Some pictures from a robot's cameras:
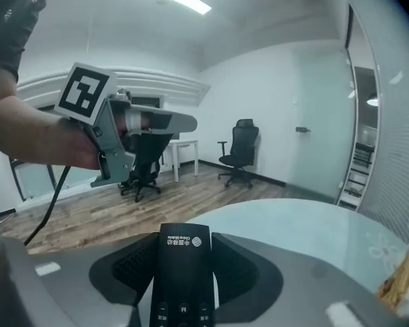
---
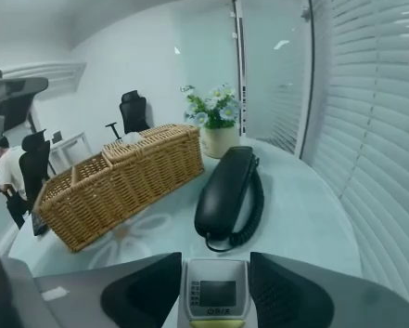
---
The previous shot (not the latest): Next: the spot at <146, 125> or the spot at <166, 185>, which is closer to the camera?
The spot at <146, 125>

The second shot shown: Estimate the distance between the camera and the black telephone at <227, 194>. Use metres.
~0.17 metres

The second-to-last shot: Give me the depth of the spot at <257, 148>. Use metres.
~2.31 metres

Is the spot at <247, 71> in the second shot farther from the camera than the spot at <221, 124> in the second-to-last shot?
No

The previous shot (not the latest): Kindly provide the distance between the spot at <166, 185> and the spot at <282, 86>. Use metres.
~2.65 metres

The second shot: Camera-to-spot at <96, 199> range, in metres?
~0.18 metres

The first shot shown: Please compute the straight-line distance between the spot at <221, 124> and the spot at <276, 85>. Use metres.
~1.40 metres

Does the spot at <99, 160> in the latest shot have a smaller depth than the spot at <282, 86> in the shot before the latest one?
Yes

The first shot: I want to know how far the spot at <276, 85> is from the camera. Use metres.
~1.78 metres

